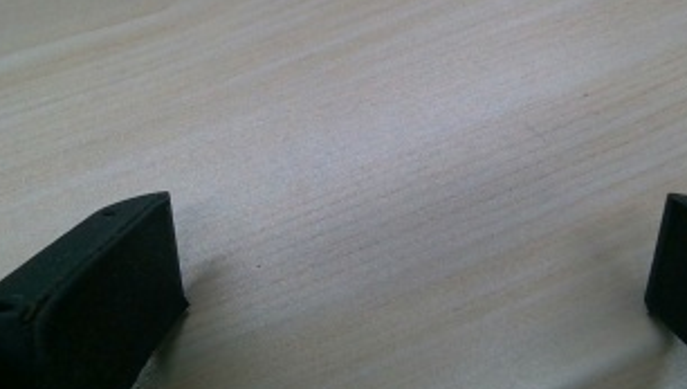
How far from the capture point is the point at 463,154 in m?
0.110

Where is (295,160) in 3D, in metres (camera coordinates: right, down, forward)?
(-0.011, -0.008, 0.112)

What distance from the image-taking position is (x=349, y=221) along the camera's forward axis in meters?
0.105

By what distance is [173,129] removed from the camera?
0.117 m

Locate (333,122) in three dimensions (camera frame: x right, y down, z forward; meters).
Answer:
(-0.002, -0.017, 0.116)

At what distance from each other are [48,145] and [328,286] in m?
0.076

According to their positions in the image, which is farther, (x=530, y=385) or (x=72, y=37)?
(x=72, y=37)

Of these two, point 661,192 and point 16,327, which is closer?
point 16,327

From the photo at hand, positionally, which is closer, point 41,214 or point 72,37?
point 41,214

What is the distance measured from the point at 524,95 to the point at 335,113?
46 mm

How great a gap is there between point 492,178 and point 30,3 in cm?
13.4

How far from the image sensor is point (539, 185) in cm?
10.6

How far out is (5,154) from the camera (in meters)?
0.117

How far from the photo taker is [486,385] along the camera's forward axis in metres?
0.089

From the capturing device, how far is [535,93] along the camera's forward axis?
4.59 inches

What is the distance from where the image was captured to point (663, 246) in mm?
77

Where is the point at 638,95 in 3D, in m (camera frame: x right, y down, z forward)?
(0.073, -0.024, 0.115)

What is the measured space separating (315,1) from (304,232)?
0.068 m

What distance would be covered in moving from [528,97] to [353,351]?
73 mm

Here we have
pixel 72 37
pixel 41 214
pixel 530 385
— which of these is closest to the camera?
pixel 530 385

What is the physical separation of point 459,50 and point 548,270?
0.060 metres

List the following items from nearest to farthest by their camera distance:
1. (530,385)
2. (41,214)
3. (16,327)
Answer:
(16,327)
(530,385)
(41,214)

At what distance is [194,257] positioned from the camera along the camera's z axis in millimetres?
103
